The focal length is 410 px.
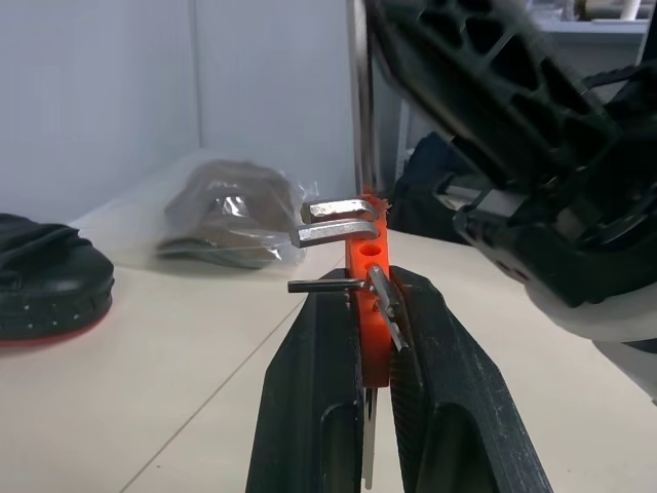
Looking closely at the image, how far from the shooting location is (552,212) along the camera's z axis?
0.301 feet

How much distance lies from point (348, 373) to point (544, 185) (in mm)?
62

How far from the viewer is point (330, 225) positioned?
0.081 meters

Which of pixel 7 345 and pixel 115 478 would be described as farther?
pixel 7 345

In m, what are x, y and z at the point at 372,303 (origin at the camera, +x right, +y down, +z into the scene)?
(0.008, 0.011, 0.078)

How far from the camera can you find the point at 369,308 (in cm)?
7.8

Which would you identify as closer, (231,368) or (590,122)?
(590,122)

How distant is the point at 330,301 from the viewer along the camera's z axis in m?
0.077

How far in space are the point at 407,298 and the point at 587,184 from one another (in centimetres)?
4.9

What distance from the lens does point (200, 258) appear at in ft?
1.575

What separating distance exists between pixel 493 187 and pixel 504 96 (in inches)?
1.07

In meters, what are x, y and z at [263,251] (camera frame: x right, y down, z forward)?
(-0.074, 0.004, 0.461)

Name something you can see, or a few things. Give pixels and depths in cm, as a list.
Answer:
- hex key holder [369,270]: 8.2 cm

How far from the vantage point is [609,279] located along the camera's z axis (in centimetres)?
9.2

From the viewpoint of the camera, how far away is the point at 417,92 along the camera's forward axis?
0.265 feet

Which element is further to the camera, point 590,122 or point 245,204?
point 245,204

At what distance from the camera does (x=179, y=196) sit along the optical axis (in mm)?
514

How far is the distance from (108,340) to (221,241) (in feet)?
0.498
